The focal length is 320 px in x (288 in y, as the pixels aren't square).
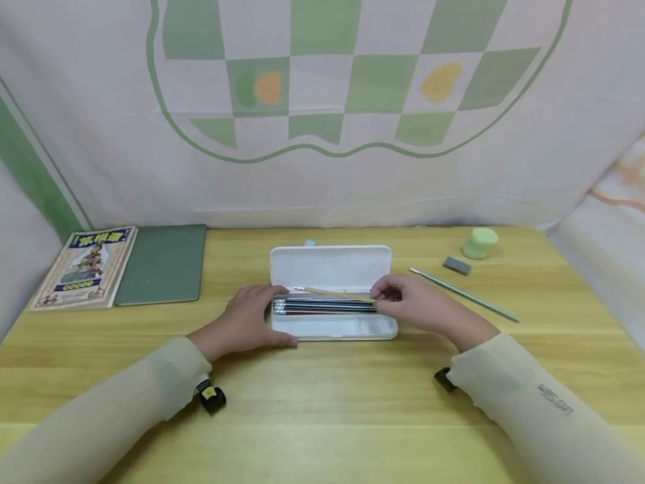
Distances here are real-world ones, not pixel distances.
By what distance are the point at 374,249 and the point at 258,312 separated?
8.77 inches

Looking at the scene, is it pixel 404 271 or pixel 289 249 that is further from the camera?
pixel 404 271

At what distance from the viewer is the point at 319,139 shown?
1.719 feet

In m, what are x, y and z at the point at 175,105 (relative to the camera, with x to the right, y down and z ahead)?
(-0.214, -0.222, 0.445)

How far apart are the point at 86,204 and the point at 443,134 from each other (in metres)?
0.67

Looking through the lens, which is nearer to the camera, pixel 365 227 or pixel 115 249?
pixel 115 249

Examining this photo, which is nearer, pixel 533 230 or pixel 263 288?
pixel 263 288

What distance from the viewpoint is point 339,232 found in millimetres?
709

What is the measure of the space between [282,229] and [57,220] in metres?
0.46

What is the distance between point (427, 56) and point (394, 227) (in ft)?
1.22

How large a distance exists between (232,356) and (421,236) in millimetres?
466

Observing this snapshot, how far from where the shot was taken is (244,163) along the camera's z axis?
0.55m

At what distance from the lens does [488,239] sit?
2.094 ft

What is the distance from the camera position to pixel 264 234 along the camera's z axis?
689 mm

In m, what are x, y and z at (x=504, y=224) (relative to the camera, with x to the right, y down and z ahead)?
(0.369, -0.041, 0.718)

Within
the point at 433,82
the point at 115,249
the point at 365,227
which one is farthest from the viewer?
the point at 365,227

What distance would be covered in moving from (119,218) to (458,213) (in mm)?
715

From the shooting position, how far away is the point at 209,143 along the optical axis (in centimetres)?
50.1

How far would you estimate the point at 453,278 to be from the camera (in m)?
0.63

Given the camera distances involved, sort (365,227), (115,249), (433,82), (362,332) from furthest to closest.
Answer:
(365,227), (115,249), (362,332), (433,82)

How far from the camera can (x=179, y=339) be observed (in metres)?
0.39

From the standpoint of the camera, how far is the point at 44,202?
0.54 metres

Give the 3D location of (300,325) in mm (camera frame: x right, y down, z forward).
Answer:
(-37, 150, 516)
